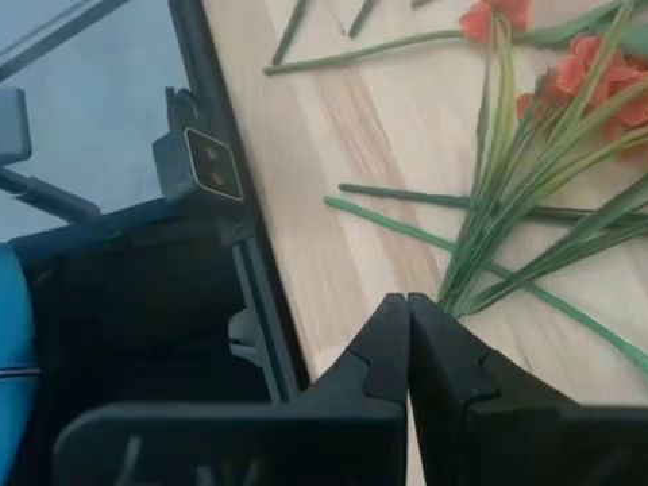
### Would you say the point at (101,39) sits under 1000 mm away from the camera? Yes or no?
No.

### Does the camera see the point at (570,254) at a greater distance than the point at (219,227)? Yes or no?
No.

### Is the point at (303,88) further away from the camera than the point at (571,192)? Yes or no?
Yes.

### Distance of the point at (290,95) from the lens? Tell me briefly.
It's about 299 mm away.

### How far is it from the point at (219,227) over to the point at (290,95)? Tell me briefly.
Straight line: 101 mm.

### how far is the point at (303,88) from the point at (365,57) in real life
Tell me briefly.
Straight line: 46 mm.

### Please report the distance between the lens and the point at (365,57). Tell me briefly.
Depth: 282 mm.

